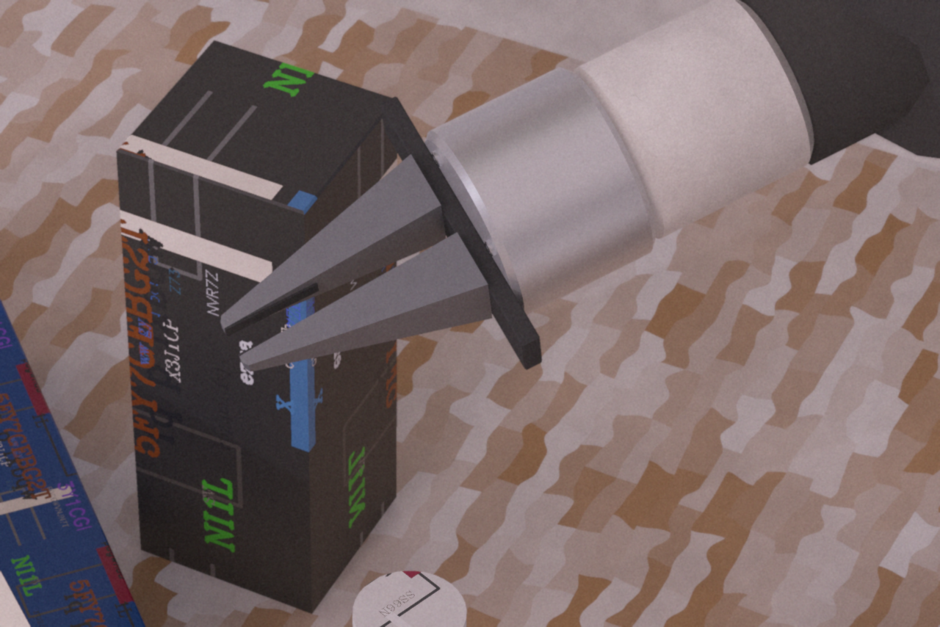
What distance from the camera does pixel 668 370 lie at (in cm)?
142.4

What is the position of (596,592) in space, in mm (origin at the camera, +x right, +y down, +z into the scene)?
(44, 97, 1340)

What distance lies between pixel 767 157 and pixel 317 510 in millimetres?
232

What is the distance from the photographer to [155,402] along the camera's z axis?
1.297 m

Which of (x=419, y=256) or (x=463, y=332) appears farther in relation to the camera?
(x=463, y=332)

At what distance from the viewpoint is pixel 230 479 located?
130.4 centimetres

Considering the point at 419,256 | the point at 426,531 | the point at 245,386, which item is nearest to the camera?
the point at 419,256

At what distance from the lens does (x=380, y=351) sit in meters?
1.309

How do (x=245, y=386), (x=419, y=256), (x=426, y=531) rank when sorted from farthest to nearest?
(x=426, y=531)
(x=245, y=386)
(x=419, y=256)

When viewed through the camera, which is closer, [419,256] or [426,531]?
[419,256]

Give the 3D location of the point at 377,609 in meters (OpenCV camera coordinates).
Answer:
(-0.024, 0.078, 1.017)

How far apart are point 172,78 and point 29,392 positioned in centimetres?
22.9

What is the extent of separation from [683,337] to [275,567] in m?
0.201

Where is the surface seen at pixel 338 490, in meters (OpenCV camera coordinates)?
(-0.045, 0.060, 1.314)

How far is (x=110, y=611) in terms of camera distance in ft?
4.191

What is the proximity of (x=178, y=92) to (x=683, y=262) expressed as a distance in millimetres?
285

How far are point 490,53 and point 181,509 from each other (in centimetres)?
31.0

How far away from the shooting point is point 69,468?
1.327m

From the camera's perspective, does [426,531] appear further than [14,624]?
Yes

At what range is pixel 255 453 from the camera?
129.0cm

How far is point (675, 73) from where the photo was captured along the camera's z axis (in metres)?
1.148

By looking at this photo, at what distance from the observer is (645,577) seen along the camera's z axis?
134.6 centimetres

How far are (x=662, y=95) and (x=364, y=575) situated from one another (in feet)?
0.884
